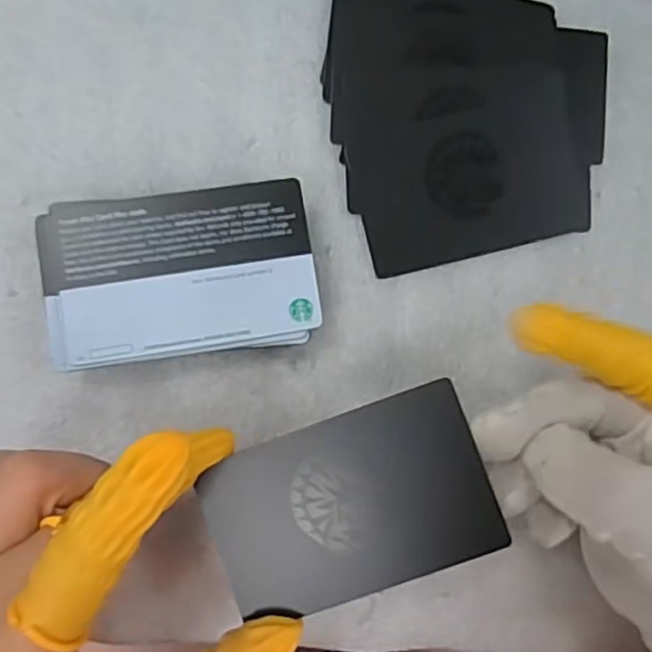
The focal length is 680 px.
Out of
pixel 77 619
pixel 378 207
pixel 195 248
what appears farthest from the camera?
pixel 378 207

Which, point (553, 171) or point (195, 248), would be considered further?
point (553, 171)

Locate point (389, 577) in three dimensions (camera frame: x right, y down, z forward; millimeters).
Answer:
(19, 76, 206)

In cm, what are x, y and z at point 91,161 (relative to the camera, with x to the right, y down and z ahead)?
(-8.7, -6.1, 25.2)

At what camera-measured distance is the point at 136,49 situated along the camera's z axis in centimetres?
25.5

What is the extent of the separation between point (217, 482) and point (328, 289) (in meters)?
0.085

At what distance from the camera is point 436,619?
256 millimetres

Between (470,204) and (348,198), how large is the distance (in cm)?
4.6

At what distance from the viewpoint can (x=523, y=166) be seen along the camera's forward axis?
10.15 inches

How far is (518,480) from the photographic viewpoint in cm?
21.1

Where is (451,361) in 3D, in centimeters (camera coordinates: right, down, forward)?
(4.8, 1.3, 25.9)

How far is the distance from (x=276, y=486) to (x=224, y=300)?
0.065m

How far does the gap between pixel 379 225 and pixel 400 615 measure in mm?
146

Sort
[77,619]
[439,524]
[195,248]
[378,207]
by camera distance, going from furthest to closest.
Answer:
[378,207]
[195,248]
[439,524]
[77,619]

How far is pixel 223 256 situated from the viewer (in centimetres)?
23.4

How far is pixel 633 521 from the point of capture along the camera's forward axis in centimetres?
19.0

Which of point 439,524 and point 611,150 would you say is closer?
point 439,524

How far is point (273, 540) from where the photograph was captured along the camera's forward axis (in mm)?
211

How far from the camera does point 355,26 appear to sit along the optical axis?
0.262 meters

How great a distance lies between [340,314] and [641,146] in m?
0.137

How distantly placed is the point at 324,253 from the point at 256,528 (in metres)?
0.103

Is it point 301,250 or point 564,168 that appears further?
point 564,168

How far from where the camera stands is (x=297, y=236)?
23.8cm
